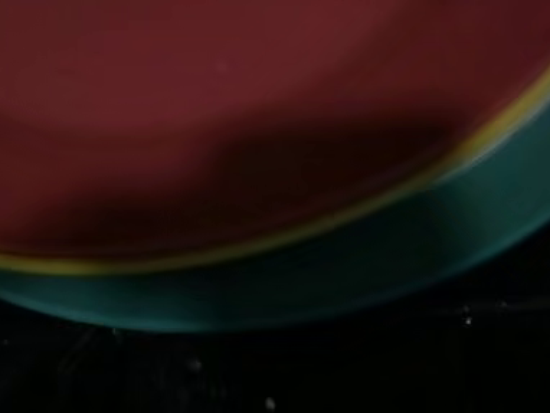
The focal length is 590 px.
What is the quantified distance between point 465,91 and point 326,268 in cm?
3.4

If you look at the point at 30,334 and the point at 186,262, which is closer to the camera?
the point at 186,262

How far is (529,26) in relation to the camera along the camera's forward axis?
0.305 ft

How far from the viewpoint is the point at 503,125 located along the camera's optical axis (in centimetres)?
8.8

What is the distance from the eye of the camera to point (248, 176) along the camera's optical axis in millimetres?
93

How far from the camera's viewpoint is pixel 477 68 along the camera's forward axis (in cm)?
9.2

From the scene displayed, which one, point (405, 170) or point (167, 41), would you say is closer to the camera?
point (405, 170)

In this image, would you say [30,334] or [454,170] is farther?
[30,334]

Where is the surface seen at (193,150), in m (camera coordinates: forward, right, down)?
(0.099, -0.013, -0.009)

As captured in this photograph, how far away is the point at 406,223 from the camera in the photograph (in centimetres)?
8.9

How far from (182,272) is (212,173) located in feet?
0.056

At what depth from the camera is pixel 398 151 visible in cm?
8.7

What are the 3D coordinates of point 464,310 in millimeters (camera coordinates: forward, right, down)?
(105, 33, 18)

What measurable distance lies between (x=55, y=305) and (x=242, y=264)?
0.028 metres

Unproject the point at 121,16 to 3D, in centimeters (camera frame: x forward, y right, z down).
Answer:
(12.2, -3.1, -3.8)

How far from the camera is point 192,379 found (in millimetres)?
104

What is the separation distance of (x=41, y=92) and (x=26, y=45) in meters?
0.013

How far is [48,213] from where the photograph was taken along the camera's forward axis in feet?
0.293

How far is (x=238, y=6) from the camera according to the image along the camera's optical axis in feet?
0.388
